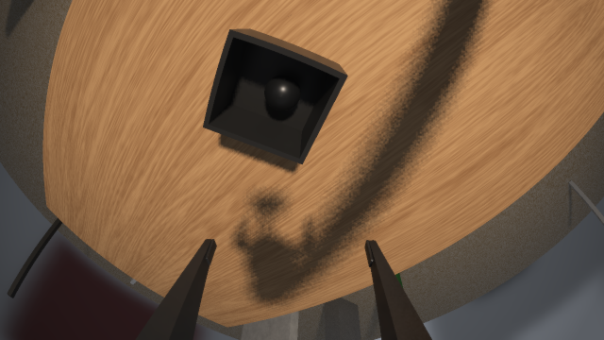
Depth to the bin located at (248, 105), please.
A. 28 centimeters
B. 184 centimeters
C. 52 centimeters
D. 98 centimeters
A.
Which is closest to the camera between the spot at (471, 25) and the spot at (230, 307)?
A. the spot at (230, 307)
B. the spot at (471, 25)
B.
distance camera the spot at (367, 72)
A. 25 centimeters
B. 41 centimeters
A.
